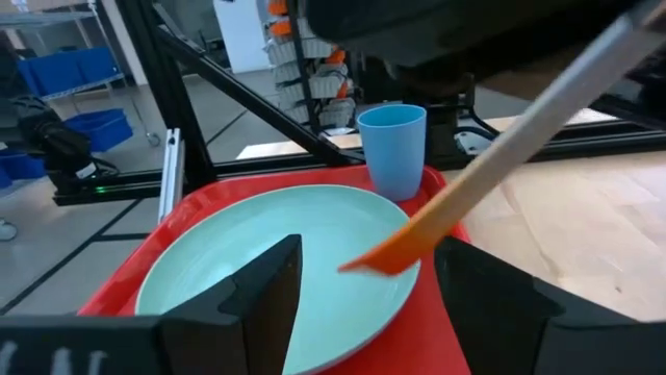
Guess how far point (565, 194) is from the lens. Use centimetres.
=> 35.6
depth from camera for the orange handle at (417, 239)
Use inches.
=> 2.8
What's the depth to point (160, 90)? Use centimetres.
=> 45.7
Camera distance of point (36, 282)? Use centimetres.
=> 167.0
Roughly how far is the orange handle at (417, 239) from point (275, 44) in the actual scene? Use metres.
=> 2.369
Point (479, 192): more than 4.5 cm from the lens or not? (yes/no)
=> yes
